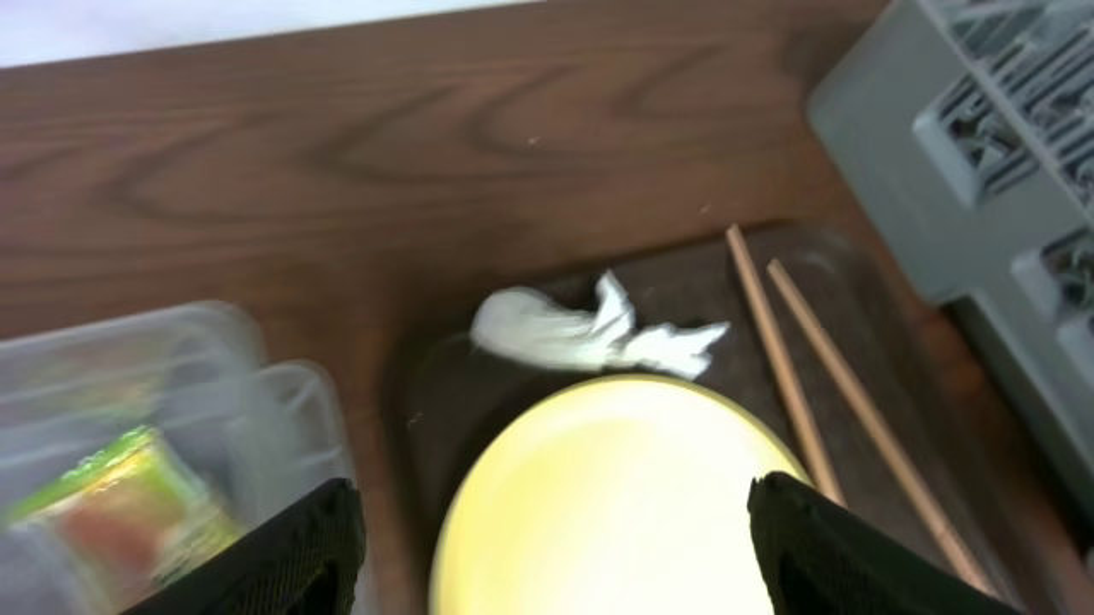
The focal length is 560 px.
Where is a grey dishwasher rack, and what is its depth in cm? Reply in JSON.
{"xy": [975, 120], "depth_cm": 29.0}
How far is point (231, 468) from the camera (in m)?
0.252
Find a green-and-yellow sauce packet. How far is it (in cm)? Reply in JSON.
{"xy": [120, 496], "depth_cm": 23.2}
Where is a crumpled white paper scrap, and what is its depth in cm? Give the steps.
Location: (590, 328)
Edges: (476, 313), (726, 330)
Size in the image = sqrt((726 - 476)^2 + (330 - 313)^2) = 251 px
True size ≈ 13.8 cm
Depth = focal length * true size / size in the image = 560 * 13.8 / 251 = 30.8 cm
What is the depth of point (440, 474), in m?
0.268
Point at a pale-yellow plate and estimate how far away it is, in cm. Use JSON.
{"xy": [616, 496], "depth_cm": 27.3}
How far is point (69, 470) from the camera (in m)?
0.244
